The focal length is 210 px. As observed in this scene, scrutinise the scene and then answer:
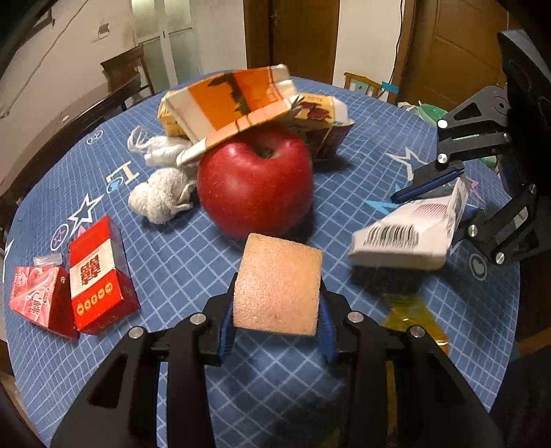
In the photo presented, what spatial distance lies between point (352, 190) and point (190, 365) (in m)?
0.18

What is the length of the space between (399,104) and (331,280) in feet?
1.78

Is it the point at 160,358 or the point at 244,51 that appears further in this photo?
the point at 244,51

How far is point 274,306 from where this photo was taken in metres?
0.09

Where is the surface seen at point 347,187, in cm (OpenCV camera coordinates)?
(6.2, -3.8, 18.3)

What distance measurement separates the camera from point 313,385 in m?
0.10

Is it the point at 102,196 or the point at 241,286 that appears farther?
the point at 102,196

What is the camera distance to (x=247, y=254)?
103 mm

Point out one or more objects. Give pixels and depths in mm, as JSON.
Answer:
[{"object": "tan sponge", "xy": [278, 286], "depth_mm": 97}]

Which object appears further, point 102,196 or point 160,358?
point 102,196

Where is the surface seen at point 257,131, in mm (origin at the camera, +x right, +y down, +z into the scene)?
(-13, -61, 122)

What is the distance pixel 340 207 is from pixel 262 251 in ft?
0.30

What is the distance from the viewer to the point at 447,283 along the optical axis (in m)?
0.13

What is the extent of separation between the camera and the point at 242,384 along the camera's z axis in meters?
0.10

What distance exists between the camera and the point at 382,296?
0.13 metres

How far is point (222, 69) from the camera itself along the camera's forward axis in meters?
1.83

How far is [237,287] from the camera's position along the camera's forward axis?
0.10 meters

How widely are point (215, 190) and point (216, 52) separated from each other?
259.0 centimetres
